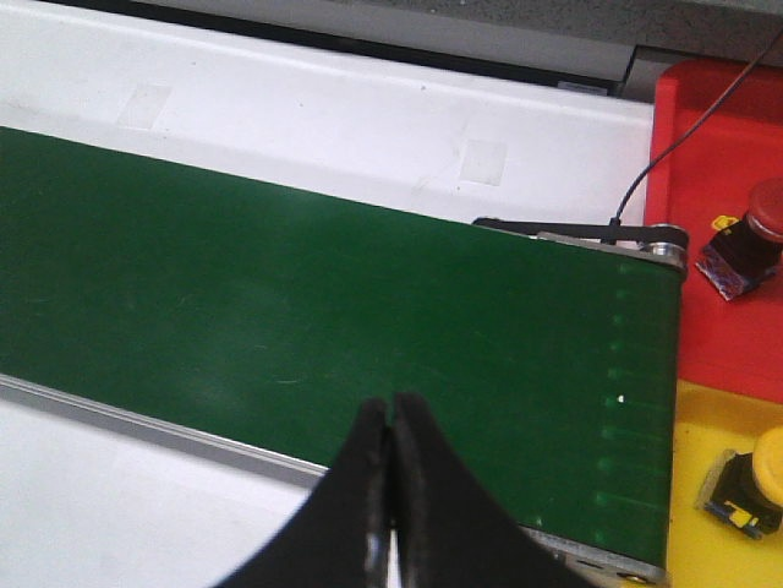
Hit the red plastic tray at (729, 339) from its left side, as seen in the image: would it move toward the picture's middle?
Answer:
no
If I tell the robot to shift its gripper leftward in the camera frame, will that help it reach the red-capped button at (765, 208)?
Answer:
no
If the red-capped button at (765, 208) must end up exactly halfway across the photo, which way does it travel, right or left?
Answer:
left
